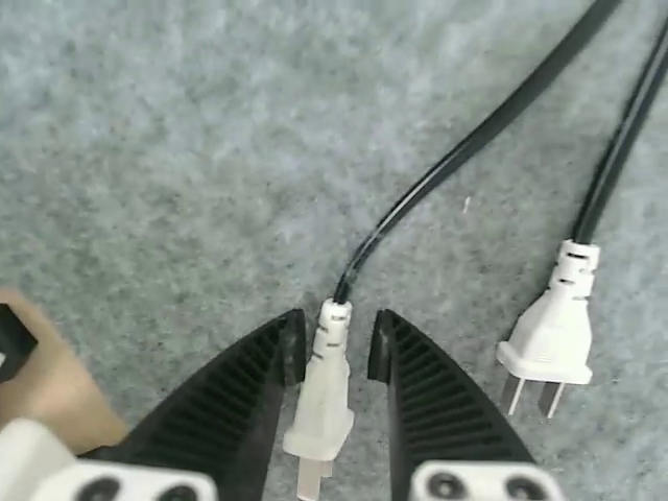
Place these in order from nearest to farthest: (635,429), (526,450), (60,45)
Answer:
(526,450) → (60,45) → (635,429)

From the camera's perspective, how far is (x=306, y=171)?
0.404 feet

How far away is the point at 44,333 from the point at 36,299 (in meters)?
0.011

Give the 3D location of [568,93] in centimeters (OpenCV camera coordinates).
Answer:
(6.1, -3.9, 12.1)

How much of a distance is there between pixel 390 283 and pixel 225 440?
6.6 cm

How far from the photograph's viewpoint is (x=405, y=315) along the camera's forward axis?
0.141m

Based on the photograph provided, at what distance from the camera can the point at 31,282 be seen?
12.7cm

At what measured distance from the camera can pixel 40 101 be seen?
0.109 meters

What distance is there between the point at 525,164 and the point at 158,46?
0.312ft

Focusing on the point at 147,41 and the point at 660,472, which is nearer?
the point at 147,41

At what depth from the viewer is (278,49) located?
0.111m

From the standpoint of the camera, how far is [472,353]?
149 millimetres

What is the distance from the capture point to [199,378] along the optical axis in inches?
3.93

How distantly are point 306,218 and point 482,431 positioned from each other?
6.7 cm

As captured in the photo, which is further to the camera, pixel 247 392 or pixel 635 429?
pixel 635 429

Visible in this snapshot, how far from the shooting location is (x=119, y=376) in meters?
0.142

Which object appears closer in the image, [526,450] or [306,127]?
[526,450]

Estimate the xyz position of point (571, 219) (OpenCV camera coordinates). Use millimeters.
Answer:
(69, -8, 136)

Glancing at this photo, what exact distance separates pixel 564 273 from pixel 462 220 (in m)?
0.032

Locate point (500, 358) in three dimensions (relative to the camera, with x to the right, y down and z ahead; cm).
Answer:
(5.2, 3.4, 14.6)

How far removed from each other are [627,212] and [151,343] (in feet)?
0.464

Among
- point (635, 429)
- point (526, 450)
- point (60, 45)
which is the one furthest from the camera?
point (635, 429)

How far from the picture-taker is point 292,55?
0.366ft
